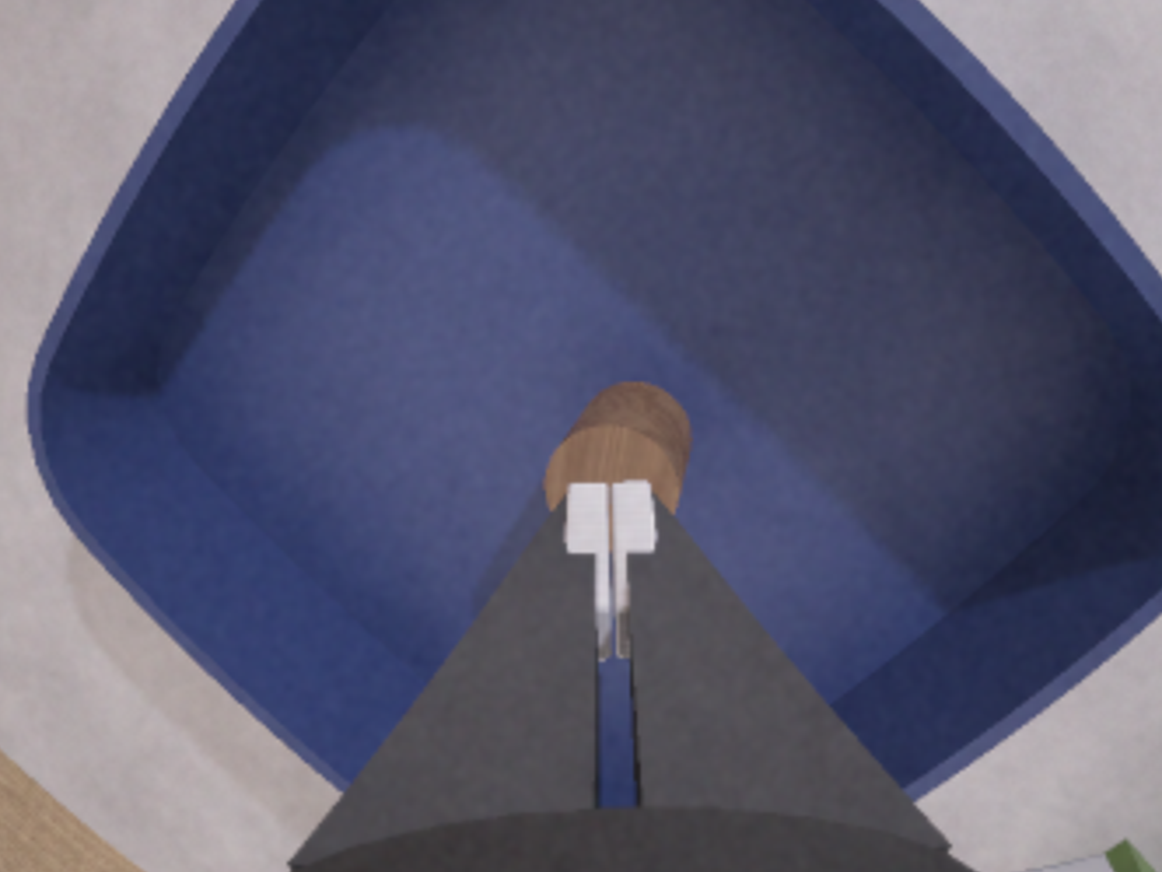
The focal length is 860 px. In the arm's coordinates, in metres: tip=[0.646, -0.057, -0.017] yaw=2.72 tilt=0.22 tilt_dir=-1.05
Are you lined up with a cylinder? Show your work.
Cylinder: at (624, 446)
Spot straight below the gripper: (630, 458)
Gap right in the image ≈ -0.001 m
Gap up in the image ≈ 0.003 m
Image right, in the arm's axes = (cos(yaw), sin(yaw)) = (cos(2.72), sin(2.72)) = (-0.912, 0.409)
Image up, in the arm's axes = (-sin(yaw), cos(yaw)) = (-0.409, -0.912)
Move = gap right · image right + gap up · image up = -0.001 · (-0.912, 0.409) + 0.003 · (-0.409, -0.912) = (0.000, -0.003) m
New position = tip + move = (0.646, -0.057) + (0.000, -0.003) = (0.646, -0.060) m
Length of the move = √(0.000² + (-0.003)²) = 0.003 m
Lined up (within 0.02 m)? 0.003 < 0.02, so yes
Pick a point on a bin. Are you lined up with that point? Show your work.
Bin: at (582, 218)
Spot straight below the gripper: (630, 458)
Gap right in the image ≈ -0.016 m
Gap up in the image ≈ 0.045 m
Image right, in the arm's axes = (cos(yaw), sin(yaw)) = (cos(2.72), sin(2.72)) = (-0.912, 0.409)
Image up, in the arm's axes = (-sin(yaw), cos(yaw)) = (-0.409, -0.912)
Move = gap right · image right + gap up · image up = -0.016 · (-0.912, 0.409) + 0.045 · (-0.409, -0.912) = (-0.004, -0.048) m
New position = tip + move = (0.646, -0.057) + (-0.004, -0.048) = (0.642, -0.105) m
Length of the move = √((-0.004)² + (-0.048)²) = 0.048 m
Lined up (within 0.02 m)? 0.048 ≥ 0.02, so no
